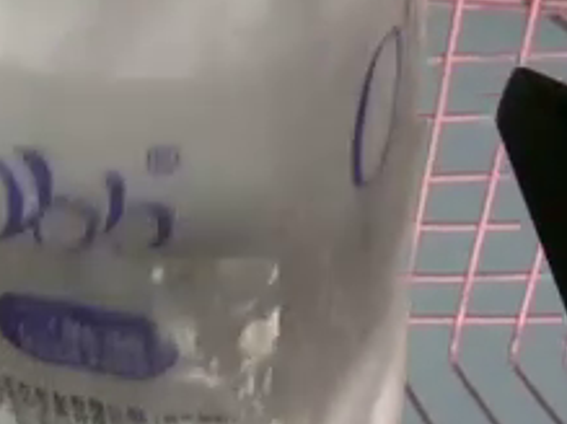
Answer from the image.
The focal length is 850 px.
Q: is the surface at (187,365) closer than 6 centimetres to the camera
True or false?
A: False
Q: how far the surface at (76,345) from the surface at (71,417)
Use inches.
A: That's roughly 0.6 inches.
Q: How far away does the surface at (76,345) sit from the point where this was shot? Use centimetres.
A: 11.0 centimetres.
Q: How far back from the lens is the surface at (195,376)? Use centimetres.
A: 11.3 centimetres, roughly.
